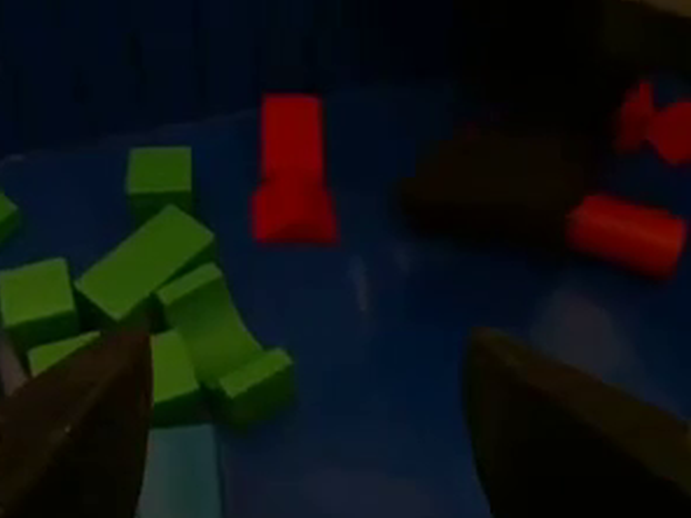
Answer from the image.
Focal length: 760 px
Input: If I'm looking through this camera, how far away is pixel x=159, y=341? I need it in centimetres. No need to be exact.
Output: 29 centimetres.
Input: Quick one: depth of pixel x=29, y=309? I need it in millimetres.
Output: 294 millimetres.
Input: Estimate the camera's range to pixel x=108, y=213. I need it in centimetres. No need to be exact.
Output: 37 centimetres.
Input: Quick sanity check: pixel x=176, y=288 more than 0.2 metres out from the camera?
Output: Yes.
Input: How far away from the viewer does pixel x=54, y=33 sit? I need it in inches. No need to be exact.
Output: 14 inches.
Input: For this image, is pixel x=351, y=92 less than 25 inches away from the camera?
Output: Yes.
